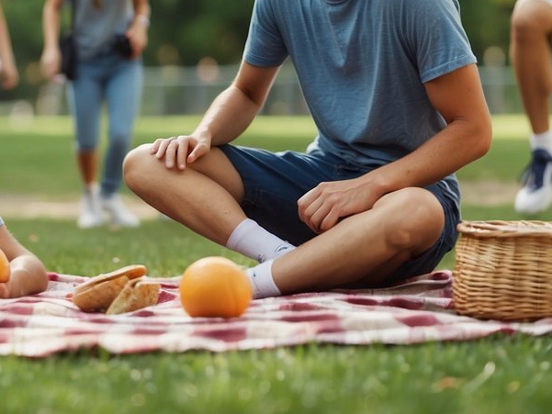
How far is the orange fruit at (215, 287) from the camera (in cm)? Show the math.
Edges: (179, 287), (252, 287)
Physical size ≈ 23.1 cm
Size in pixels = 252 − 179 = 73 px
Focal length ≈ 1330 px
Depth = focal length × physical size / size in pixels = 1330 × 23.1 / 73 = 420.9 cm
